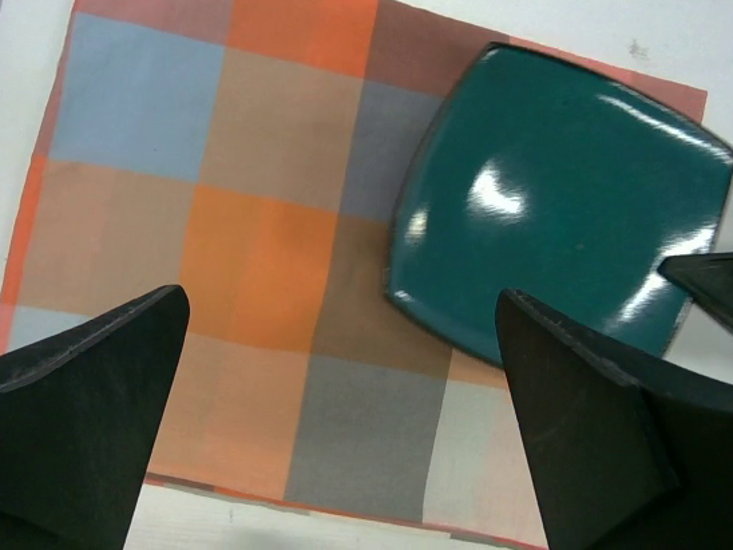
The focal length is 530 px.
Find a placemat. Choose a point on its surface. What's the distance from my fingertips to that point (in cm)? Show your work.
Where the fingertips would meet: pixel (341, 297), depth ~ 14.9 cm
Placemat: pixel (240, 111), depth ~ 37.8 cm
Forward = object depth - fingertip depth = 37.8 - 14.9 = 22.9 cm
Right of the fingertips ~ -8.2 cm
Down from the fingertips ~ -10.8 cm
Total distance = sqrt(forward**2 + right**2 + down**2) = sqrt(22.9**2 + (-8.2)**2 + (-10.8)**2) = 26.6 cm
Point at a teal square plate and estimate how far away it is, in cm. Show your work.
Location: (555, 182)
Edge pixels: (414, 161), (657, 267)
Span in the image = sqrt((657 - 414)**2 + (267 - 161)**2) = 265 px
True span ~ 15.5 cm
Distance from the camera = focal length * true span / span in the image = 530 * 15.5 / 265 = 31.0 cm
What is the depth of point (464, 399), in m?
0.386
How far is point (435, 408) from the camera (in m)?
0.383
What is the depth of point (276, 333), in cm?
37.2
